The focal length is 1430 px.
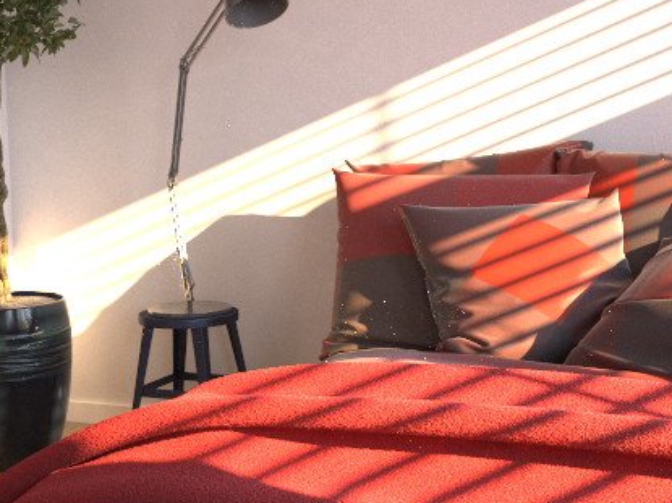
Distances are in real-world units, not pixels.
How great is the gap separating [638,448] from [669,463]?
99mm

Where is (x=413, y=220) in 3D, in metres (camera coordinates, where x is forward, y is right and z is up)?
(3.90, 0.21, 0.08)

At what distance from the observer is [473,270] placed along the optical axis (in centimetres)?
374

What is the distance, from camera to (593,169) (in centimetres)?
417

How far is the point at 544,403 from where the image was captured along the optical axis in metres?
2.82

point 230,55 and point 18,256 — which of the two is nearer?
point 230,55

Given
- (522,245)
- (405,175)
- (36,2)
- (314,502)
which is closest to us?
(314,502)

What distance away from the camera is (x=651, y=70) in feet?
14.3

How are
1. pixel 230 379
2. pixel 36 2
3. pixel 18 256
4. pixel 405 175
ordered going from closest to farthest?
1. pixel 230 379
2. pixel 405 175
3. pixel 36 2
4. pixel 18 256

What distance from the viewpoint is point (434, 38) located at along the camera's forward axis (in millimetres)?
4598

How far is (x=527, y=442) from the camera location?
254cm

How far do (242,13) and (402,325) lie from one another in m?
1.08

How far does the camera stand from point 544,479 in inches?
99.1

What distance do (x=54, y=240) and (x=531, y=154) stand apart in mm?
1911

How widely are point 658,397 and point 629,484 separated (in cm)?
35

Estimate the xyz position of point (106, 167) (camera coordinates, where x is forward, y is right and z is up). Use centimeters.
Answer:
(515, -83, 30)

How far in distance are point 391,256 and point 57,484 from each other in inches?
57.4

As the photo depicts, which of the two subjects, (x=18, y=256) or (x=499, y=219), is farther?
(x=18, y=256)

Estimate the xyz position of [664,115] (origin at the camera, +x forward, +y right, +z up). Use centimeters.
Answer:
(435, 98, 41)

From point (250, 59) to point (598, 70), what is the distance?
1.19m

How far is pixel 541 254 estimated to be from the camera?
377cm

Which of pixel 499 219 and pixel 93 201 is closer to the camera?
pixel 499 219

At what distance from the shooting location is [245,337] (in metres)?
5.00
